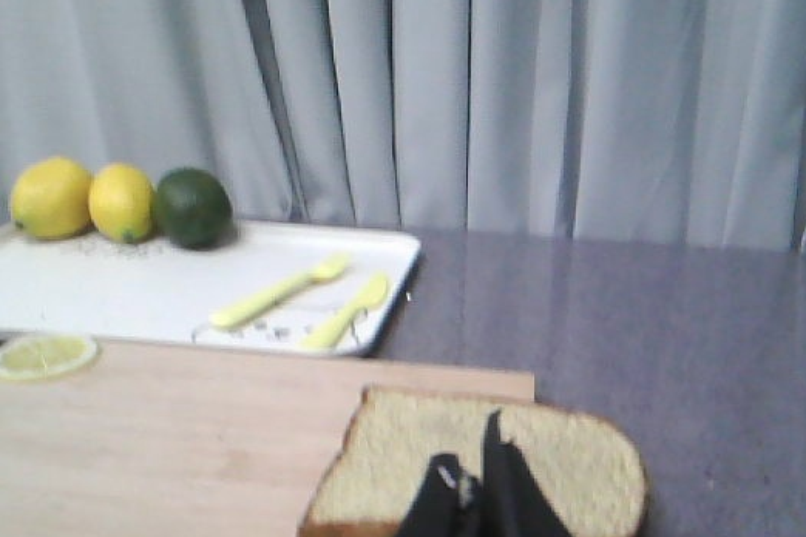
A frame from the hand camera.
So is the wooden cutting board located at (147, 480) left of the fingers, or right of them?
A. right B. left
B.
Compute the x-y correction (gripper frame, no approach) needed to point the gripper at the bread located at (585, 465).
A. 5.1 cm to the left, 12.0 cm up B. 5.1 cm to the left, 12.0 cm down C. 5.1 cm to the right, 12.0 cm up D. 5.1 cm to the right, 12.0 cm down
D.
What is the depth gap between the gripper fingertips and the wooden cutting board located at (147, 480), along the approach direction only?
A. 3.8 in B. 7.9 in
B.
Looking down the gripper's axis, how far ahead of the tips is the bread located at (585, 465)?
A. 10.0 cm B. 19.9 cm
B.
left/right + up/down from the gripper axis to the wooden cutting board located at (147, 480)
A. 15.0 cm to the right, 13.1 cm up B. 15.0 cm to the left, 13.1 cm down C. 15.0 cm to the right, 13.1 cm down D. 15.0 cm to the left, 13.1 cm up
B.
